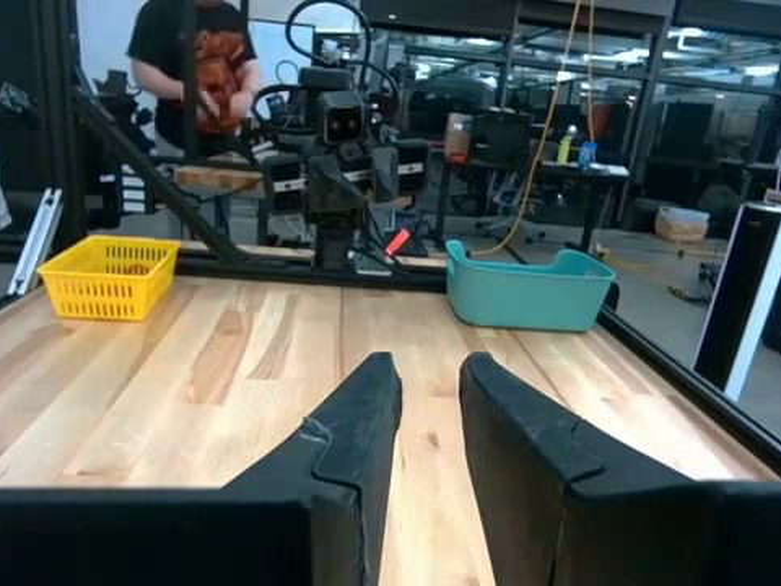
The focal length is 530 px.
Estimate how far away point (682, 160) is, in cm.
465.4
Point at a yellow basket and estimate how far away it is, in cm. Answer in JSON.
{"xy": [108, 275], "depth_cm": 54.7}
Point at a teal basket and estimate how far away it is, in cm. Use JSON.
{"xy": [506, 295], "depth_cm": 64.2}
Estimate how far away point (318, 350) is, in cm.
55.8
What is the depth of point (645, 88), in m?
4.389
